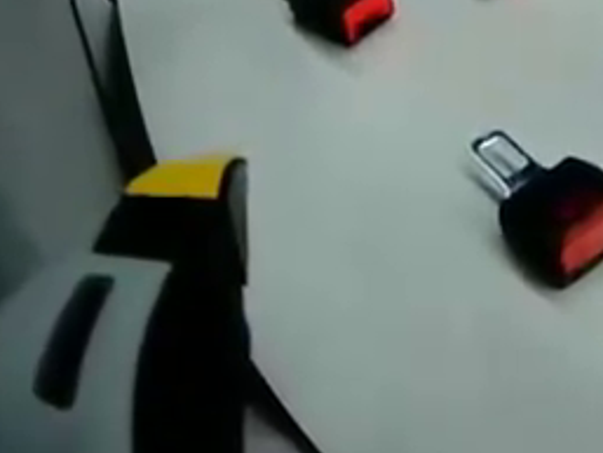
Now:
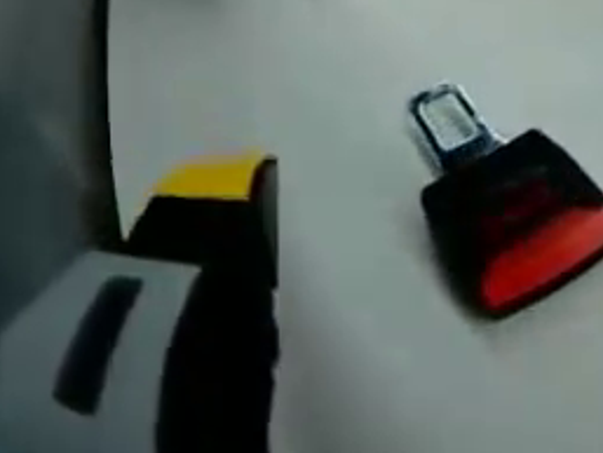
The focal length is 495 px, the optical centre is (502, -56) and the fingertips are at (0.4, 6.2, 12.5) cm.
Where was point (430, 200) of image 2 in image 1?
[504, 210]
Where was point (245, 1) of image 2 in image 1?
[287, 72]
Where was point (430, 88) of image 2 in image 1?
[484, 134]
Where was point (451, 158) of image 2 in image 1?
[513, 180]
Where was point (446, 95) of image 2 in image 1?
[497, 138]
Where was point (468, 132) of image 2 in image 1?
[519, 162]
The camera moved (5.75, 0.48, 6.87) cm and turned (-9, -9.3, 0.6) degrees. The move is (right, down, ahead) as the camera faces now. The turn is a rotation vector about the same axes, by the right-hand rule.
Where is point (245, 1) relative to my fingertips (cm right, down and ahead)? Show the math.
In image 1: (287, 72)
Lens distortion: large, but it has little effect on this depth
Without the rotation = (287, 72) rotated by (9, 9.3, -0.6) degrees = (382, -11)
Parallax in x = 382 - 245 = 137 px
Pixels from centre = 382 - 502 = -120 px
Depth = (focal length * move right - pixels from centre * move ahead) / parallax = (495 * 5.75 - (-120) * 6.87) / 137 = (2846.25 - (-824.4)) / 137 = 3670.65 / 137 = 26.8 cm
Right of the camera ≈ -15.5 cm
Down from the camera ≈ 3.4 cm
From the fingertips = (right, down, depth) - fingertips = (-15.5, 3.4, 26.8) - (0.4, 6.2, 12.5) = (-15.9, -2.8, 14.3) cm
Between the fingers? no
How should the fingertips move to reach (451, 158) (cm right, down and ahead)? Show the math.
In image 1: (513, 180)
Lens distortion: large, but it has little effect on this depth
Without the rotation = (513, 180) rotated by (9, 9.3, -0.6) degrees = (593, 93)
Parallax in x = 593 - 451 = 142 px
Pixels from centre = 593 - 502 = 91 px
Depth = (focal length * move right - pixels from centre * move ahead) / parallax = (495 * 5.75 - 91 * 6.87) / 142 = (2846.25 - 625.17) / 142 = 2221.08 / 142 = 15.6 cm
Right of the camera ≈ -1.7 cm
Down from the camera ≈ 7.2 cm
From the fingertips = (right, down, depth) - fingertips = (-1.7, 7.2, 15.6) - (0.4, 6.2, 12.5) = (-2.1, 1.0, 3.1) cm
Between the fingers? no
